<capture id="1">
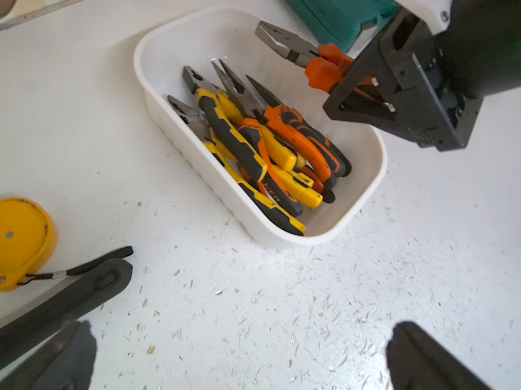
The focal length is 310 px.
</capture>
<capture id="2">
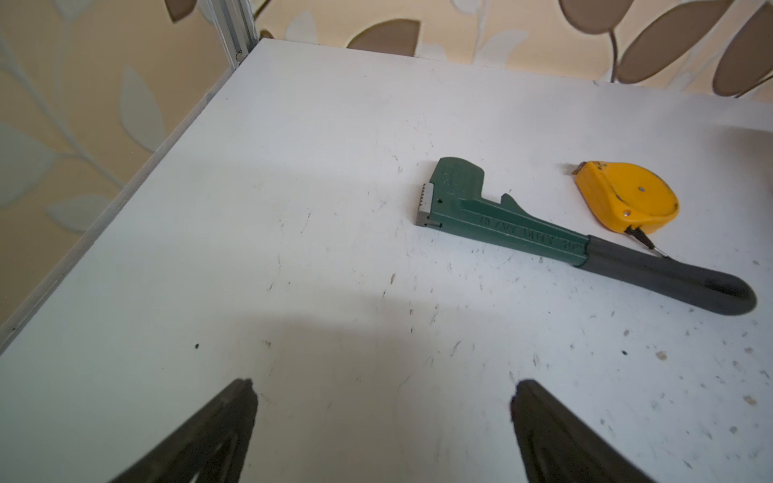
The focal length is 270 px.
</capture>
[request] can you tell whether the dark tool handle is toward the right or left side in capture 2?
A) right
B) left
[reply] A
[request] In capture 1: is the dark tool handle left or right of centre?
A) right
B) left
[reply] B
